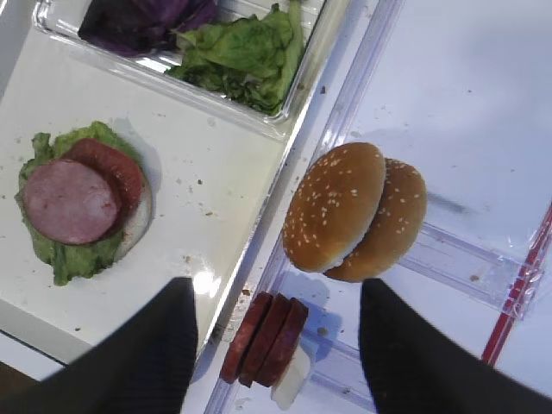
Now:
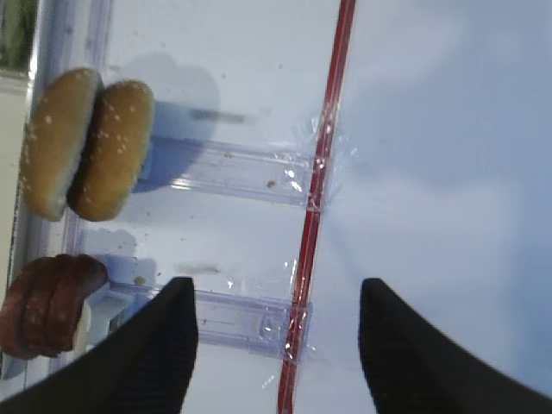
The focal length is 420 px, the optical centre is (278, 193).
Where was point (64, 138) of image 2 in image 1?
[363, 212]
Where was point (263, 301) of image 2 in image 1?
hidden
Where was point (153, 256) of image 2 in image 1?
[341, 312]
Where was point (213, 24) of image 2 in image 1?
[457, 119]
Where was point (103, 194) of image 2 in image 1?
[368, 264]
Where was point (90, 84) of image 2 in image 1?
[383, 166]
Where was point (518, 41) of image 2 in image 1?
out of view
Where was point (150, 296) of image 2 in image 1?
[328, 349]
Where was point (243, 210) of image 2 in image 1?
[440, 295]
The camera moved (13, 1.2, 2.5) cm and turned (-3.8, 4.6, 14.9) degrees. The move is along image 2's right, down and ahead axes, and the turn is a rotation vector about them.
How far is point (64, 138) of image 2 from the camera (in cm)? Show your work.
In image 1: (363, 212)
Lens distortion: small
Corrected for the turn = (363, 212) rotated by (3.8, -4.6, -14.9) degrees = (327, 166)
Disparity in x = 327 - 64 = 263 px
Pixels from centre = 327 - 278 = 49 px
Depth = (focal length * move right - pixels from centre * move ahead) / disparity = (420 * 13 - 49 * 2.5) / 263 = (5460 - 122.5) / 263 = 5337.5 / 263 = 20.3 cm
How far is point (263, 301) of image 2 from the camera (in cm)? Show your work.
In image 1: hidden, so can't triangulate
Depth ≈ 30.0 cm
